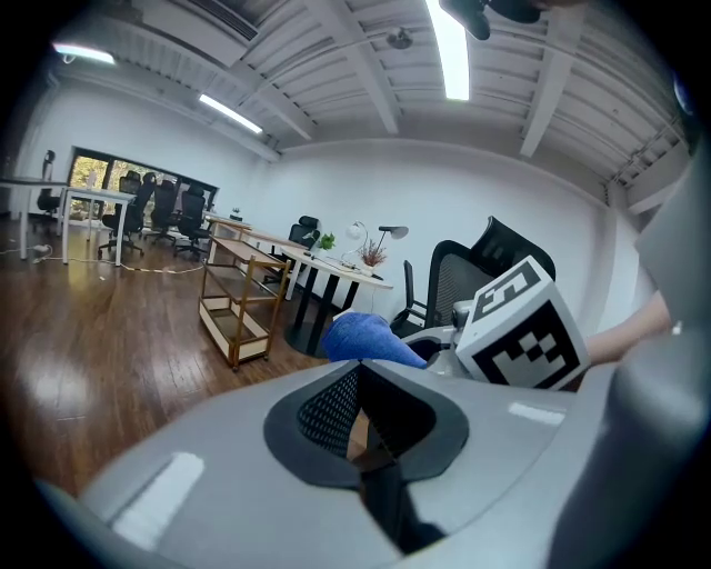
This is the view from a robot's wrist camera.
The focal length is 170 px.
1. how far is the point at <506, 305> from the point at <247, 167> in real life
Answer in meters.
5.00
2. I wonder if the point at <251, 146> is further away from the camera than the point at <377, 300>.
Yes
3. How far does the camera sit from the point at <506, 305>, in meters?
0.08
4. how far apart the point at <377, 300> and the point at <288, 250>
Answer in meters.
1.30
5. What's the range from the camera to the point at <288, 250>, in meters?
1.12
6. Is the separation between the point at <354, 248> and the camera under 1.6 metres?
No
